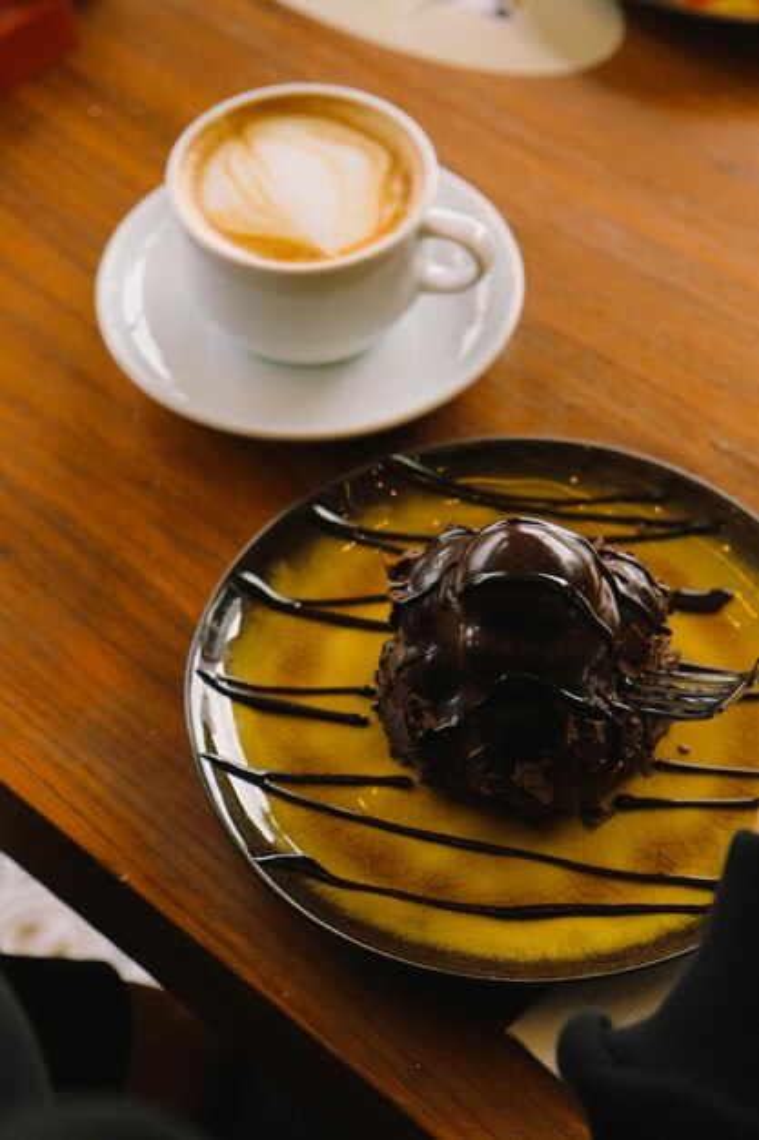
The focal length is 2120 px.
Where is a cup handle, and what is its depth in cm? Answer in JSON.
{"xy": [461, 237], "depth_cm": 75.7}
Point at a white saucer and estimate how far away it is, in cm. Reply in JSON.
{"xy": [284, 390], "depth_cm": 76.9}
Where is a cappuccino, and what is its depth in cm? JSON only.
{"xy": [301, 177], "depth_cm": 77.6}
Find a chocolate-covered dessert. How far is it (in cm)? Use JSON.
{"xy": [523, 665], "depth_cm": 61.8}
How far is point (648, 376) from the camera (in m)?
0.79
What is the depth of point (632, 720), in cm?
63.5
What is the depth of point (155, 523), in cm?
74.9
